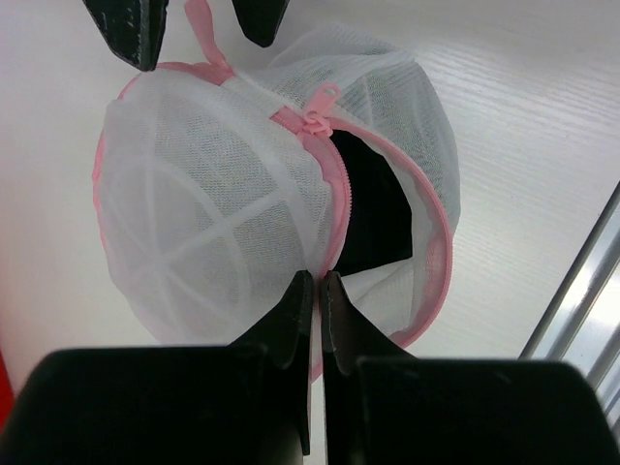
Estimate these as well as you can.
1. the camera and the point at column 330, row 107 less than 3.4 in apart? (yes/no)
no
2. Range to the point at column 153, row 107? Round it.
Somewhere near 6 in.
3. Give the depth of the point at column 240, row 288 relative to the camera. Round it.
About 6 in.
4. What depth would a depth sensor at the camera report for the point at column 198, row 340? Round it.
Roughly 7 in from the viewpoint.
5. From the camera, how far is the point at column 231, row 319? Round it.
The depth is 6 in.
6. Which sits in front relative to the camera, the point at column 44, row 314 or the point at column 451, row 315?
The point at column 451, row 315, I think.
